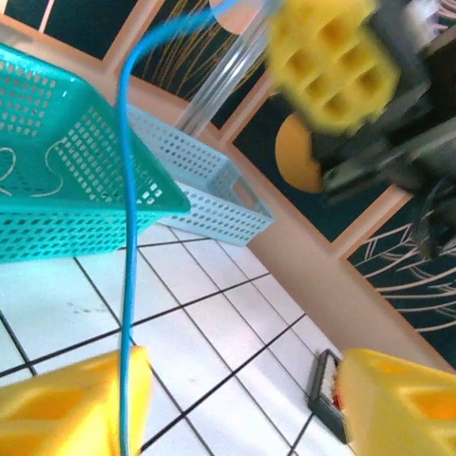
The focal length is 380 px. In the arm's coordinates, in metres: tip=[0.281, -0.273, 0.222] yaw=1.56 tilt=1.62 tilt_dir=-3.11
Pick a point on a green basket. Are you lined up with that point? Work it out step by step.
Green basket: at (28, 182)
Where the gripper would land if lowered straight down: below the picture
Error right in the picture ≈ -0.161 m
Error up in the picture ≈ 0.342 m
Picture right, in the arm's axes = (cos(yaw), sin(yaw)) = (cos(1.56), sin(1.56)) = (0.011, 1.000)
Picture up, in the arm's axes = (-sin(yaw), cos(yaw)) = (-1.000, 0.011)
Move = error right · picture right + error up · picture up = -0.161 · (0.011, 1.000) + 0.342 · (-1.000, 0.011) = (-0.344, -0.157) m
New position = tip + move = (0.281, -0.273) + (-0.344, -0.157) = (-0.063, -0.430) m
Length of the move = √((-0.344)² + (-0.157)²) = 0.378 m
Lined up (within 0.02 m)? 0.378 ≥ 0.02, so no
